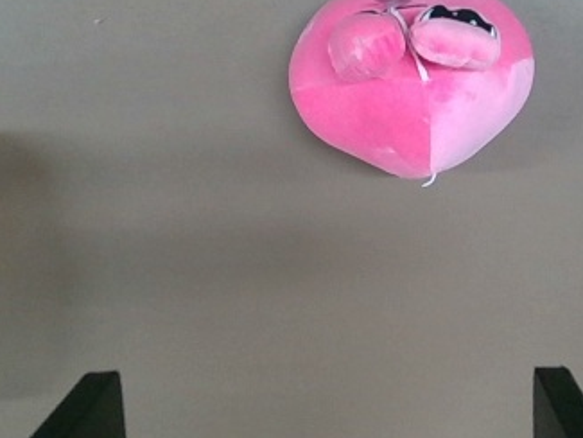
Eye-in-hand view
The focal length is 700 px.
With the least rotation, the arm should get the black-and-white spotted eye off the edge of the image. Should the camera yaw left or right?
left
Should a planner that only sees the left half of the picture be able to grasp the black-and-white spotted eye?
no
